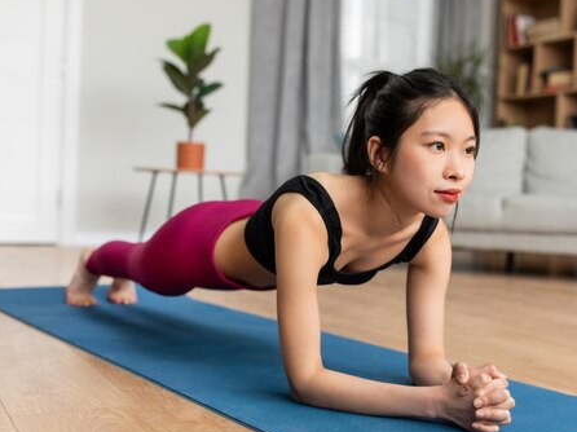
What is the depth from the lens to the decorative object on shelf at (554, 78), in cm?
549.6
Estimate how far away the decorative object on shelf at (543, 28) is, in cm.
568.2
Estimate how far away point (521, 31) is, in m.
5.895
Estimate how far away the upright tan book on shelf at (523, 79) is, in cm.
582.8
